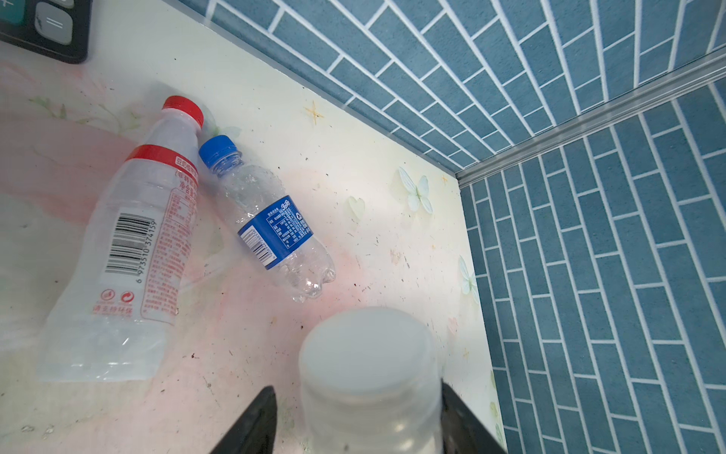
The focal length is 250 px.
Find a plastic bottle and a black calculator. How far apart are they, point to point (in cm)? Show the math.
Plastic bottle: pixel (109, 322), depth ~ 13.5 cm
Black calculator: pixel (49, 17), depth ~ 18.0 cm
Gap across the image ~ 20.7 cm
Depth gap = 18.0 - 13.5 = 4.5 cm
Straight-line distance = sqrt(gap across the image**2 + depth gap**2) = sqrt(20.7**2 + 4.5**2) = 21.2 cm
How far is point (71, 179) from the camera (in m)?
0.182
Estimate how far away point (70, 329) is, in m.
0.132
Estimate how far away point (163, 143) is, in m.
0.190
